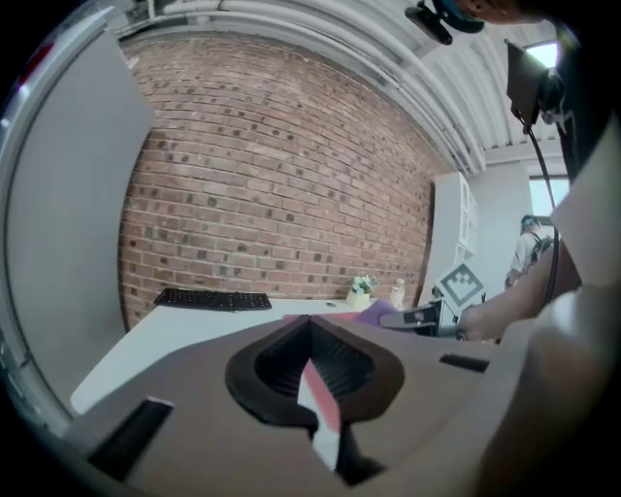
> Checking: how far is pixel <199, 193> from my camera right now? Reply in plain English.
Pixel <199, 193> is at a depth of 52.8 cm.
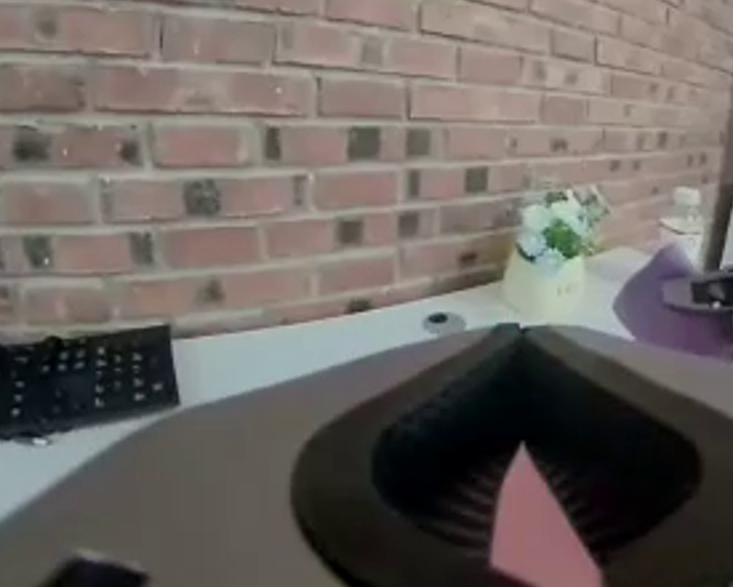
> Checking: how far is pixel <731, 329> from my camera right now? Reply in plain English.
Pixel <731, 329> is at a depth of 26.7 cm.
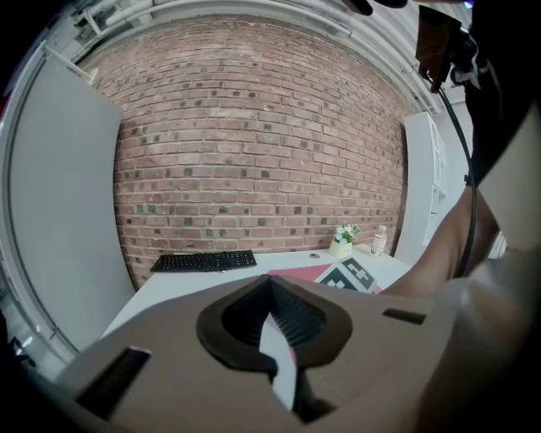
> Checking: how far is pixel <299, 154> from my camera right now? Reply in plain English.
Pixel <299, 154> is at a depth of 61.4 cm.
